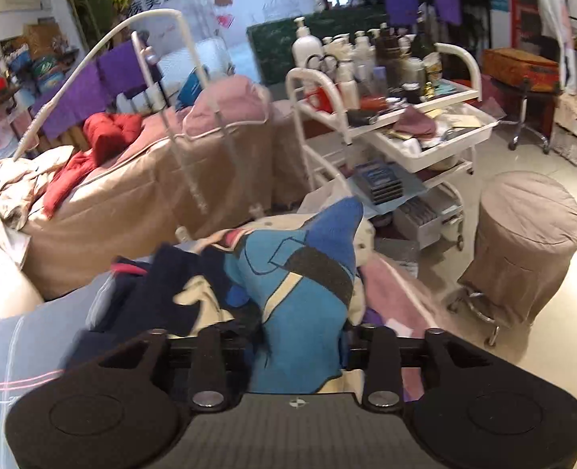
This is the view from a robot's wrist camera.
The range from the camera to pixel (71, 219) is 1057 mm.
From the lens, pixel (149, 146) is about 1072 mm away.
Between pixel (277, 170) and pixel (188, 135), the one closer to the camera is pixel (188, 135).
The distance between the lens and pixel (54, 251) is 1117 mm.
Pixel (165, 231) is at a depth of 1173 mm.
